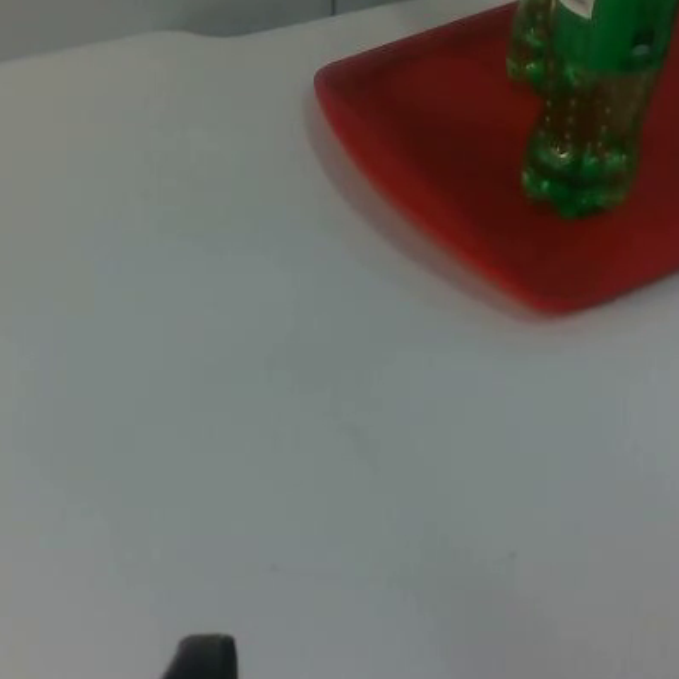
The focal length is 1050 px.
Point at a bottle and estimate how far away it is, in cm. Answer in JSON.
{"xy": [611, 30], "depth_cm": 50.6}
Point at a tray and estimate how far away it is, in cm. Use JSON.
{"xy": [424, 110], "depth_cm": 66.7}
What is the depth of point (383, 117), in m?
0.664
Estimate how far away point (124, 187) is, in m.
0.632
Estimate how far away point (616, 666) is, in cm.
42.4
